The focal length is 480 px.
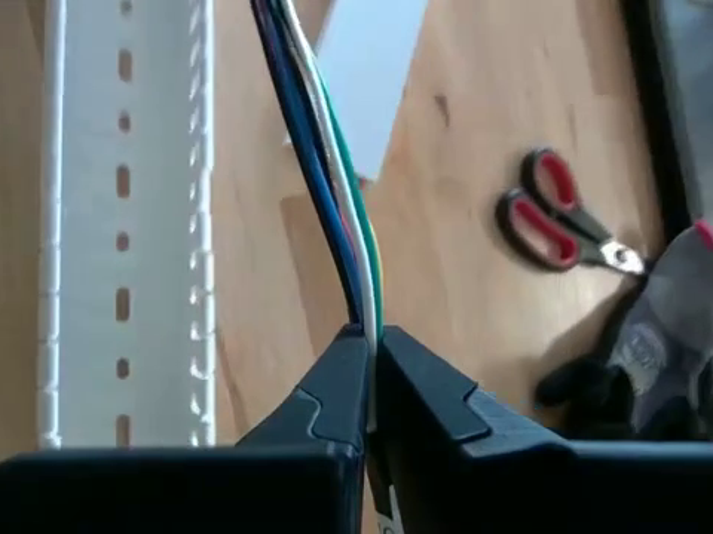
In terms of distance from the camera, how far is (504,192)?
1.003ft

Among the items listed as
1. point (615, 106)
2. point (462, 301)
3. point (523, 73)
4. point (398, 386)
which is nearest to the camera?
point (398, 386)

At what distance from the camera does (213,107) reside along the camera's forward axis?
215 mm

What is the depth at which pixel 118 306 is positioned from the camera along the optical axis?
189 mm

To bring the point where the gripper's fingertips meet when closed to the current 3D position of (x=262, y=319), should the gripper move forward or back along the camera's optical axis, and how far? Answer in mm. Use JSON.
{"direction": "forward", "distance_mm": 110}

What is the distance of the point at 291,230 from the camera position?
0.230m

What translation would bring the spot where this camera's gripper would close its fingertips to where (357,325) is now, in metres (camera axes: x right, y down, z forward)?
(-0.005, -0.006, -0.008)

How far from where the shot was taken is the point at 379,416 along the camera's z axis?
3.69 inches

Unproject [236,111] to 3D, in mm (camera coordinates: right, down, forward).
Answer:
(-56, -72, 221)

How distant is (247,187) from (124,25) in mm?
84

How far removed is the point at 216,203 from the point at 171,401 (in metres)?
0.087

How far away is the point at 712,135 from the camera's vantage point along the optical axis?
94.52 inches

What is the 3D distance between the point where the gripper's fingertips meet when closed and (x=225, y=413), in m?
0.125

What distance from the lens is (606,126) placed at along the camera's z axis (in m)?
0.366

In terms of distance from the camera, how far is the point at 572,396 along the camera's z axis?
30.3cm

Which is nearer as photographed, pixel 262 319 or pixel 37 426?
pixel 37 426

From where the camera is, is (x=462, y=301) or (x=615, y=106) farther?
(x=615, y=106)

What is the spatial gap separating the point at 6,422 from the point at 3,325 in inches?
1.39

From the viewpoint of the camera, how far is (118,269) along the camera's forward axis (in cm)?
19.0

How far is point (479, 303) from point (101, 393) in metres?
0.204

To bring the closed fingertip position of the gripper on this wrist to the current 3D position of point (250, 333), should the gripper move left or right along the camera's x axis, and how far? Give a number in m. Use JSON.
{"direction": "left", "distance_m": 0.053}

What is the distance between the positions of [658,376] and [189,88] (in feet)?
1.157

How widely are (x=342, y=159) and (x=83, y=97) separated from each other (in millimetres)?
141

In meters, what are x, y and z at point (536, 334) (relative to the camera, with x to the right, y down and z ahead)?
(0.114, 0.043, 0.312)

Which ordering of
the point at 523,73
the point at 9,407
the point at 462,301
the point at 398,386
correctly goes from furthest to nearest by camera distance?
the point at 523,73 → the point at 462,301 → the point at 9,407 → the point at 398,386

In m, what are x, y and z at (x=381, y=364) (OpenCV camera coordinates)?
(0.004, 0.018, 0.090)

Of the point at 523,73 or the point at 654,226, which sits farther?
the point at 654,226
